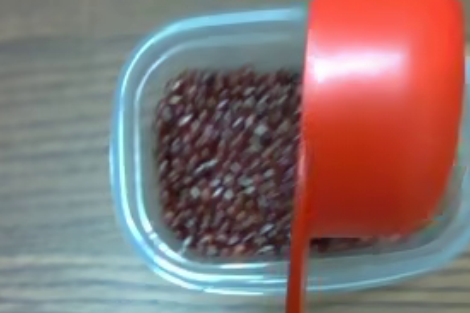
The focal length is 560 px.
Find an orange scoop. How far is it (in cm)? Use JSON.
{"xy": [383, 81], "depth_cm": 9.1}
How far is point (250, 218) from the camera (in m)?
0.266
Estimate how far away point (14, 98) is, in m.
0.294
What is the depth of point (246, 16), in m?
0.238
